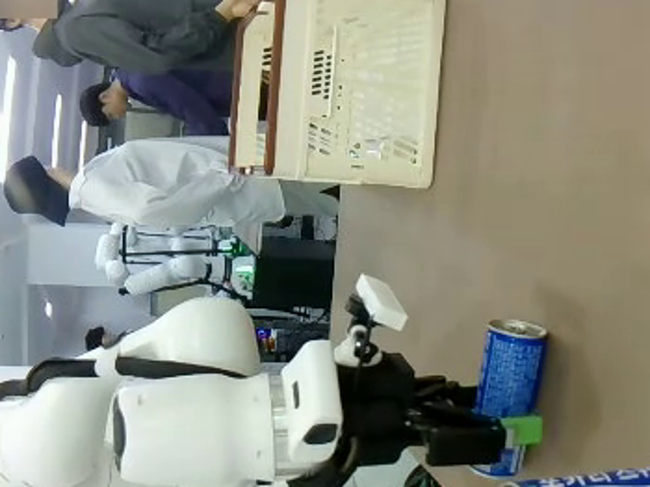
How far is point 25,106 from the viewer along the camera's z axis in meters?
5.28

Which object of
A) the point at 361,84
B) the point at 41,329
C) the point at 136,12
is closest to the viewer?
the point at 361,84

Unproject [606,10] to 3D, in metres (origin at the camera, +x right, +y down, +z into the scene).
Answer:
(0.223, -0.193, 0.486)

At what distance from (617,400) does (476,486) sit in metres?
0.24

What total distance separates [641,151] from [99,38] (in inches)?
66.19

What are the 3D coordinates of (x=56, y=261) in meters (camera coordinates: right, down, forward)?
(-2.414, 0.113, 5.693)

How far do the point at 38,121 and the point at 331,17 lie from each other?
5.73 meters

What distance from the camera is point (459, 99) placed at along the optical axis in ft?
2.44

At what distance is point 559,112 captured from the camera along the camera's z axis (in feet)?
1.81

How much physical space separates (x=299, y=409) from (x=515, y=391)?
189 mm

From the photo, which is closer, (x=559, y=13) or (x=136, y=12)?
(x=559, y=13)

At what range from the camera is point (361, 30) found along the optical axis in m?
0.76

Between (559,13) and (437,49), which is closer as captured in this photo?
(559,13)

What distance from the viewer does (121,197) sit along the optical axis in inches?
75.24

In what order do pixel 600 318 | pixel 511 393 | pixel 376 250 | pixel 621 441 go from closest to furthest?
1. pixel 621 441
2. pixel 600 318
3. pixel 511 393
4. pixel 376 250

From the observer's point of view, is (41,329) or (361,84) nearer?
(361,84)

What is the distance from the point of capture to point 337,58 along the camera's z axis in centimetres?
75.5

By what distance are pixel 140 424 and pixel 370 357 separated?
0.19m

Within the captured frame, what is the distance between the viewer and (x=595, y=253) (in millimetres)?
493

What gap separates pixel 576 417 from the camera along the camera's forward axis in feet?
1.63

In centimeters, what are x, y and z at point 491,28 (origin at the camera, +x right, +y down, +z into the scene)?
(17.4, -23.2, 67.4)

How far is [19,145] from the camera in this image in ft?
17.08

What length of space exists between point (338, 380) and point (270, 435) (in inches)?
2.80
